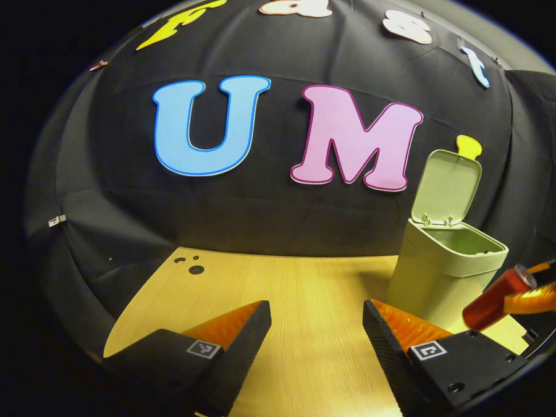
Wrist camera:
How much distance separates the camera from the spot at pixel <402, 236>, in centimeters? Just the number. 57.1
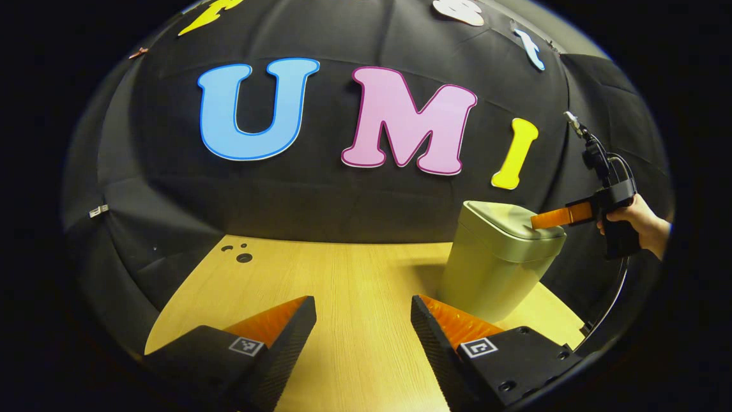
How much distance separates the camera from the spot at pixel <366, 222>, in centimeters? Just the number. 60.3
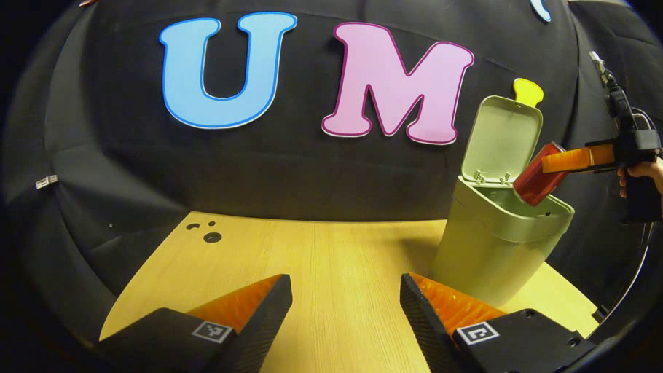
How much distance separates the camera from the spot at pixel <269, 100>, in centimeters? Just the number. 44.3
